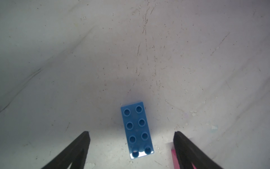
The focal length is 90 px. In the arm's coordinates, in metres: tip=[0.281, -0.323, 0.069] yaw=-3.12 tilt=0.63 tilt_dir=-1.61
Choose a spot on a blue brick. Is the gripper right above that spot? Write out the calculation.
Blue brick: at (137, 130)
Spot straight below the gripper: (132, 128)
Offset right in the picture ≈ 0.007 m
Offset up in the picture ≈ -0.002 m
Picture right, in the arm's axes = (cos(yaw), sin(yaw)) = (cos(-3.12), sin(-3.12)) = (-1.000, -0.022)
Picture up, in the arm's axes = (-sin(yaw), cos(yaw)) = (0.022, -1.000)
Move = offset right × picture right + offset up × picture up = 0.007 × (-1.000, -0.022) + (-0.002) × (0.022, -1.000) = (-0.007, 0.002) m
Target = tip + move = (0.281, -0.323) + (-0.007, 0.002) = (0.274, -0.321) m
Distance to move = √((-0.007)² + 0.002²) = 0.007 m
Lined up (within 0.02 m)? 0.007 < 0.02, so yes
